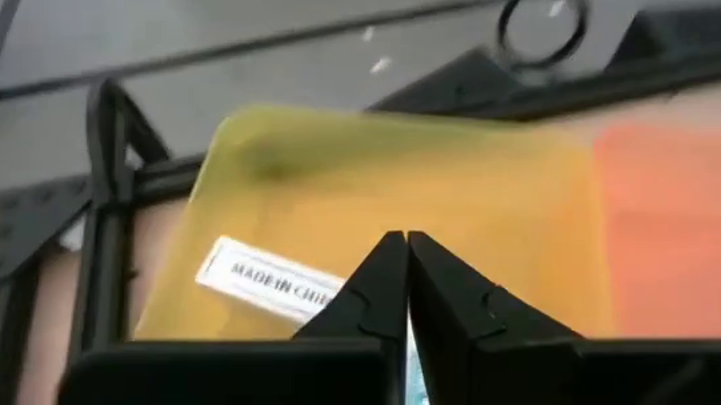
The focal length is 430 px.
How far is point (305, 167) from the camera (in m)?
0.256
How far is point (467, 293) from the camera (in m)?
0.071
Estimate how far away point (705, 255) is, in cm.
24.3
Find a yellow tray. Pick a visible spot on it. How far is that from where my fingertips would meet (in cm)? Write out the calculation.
Where the fingertips would meet: pixel (402, 245), depth ≈ 11.0 cm
Yellow tray: pixel (319, 179), depth ≈ 26.4 cm
Ahead = object depth − fingertip depth = 26.4 − 11.0 = 15.4 cm
Right of the fingertips ≈ -3.6 cm
Down from the fingertips ≈ -1.3 cm
Straight-line distance = √(ahead² + right² + down²) = √(15.4² + (-3.6)² + (-1.3)²) = 15.9 cm
